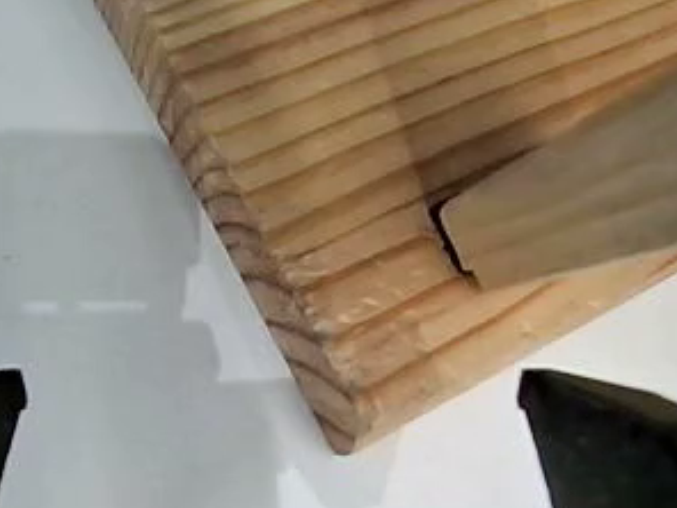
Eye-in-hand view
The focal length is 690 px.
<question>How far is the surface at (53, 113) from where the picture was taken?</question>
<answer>Estimated at 0.15 m.</answer>
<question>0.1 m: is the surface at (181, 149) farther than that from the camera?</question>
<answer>yes</answer>
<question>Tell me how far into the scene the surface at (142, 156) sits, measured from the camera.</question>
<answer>0.16 m from the camera.</answer>
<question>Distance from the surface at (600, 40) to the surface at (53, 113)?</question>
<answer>Roughly 0.12 m in a straight line.</answer>
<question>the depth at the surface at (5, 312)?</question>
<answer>0.13 m or so.</answer>
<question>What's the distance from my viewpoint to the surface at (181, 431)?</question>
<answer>About 0.13 m from the camera.</answer>
